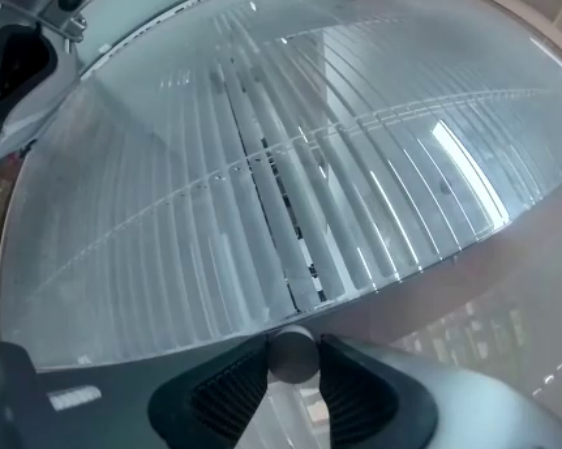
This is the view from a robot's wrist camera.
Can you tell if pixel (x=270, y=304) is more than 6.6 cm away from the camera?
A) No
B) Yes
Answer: B) Yes
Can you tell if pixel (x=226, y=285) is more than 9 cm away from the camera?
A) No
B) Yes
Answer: B) Yes
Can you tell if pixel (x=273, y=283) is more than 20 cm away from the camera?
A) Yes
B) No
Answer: B) No
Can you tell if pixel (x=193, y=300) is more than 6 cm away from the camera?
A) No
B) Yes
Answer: B) Yes
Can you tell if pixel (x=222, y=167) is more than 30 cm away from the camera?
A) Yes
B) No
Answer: B) No
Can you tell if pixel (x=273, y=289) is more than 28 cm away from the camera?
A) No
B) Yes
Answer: A) No
